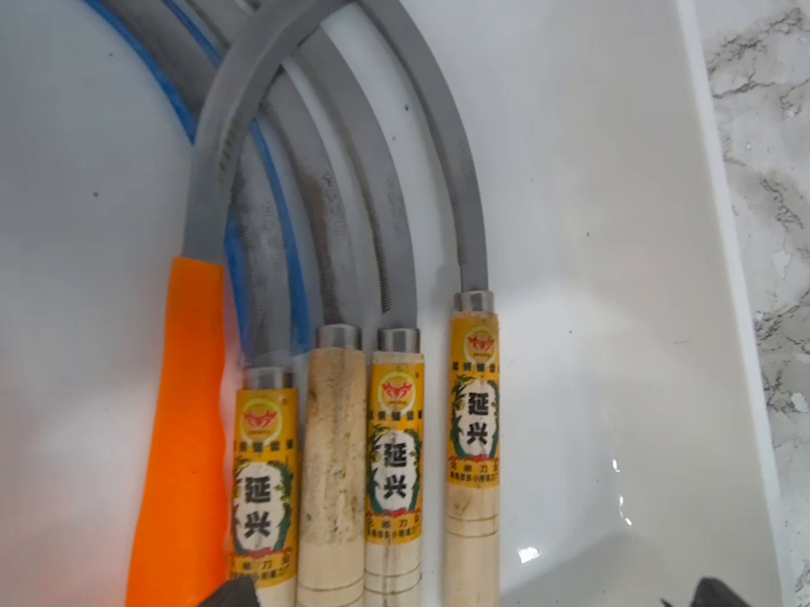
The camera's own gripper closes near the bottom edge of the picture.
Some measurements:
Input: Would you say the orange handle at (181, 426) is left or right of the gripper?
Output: left
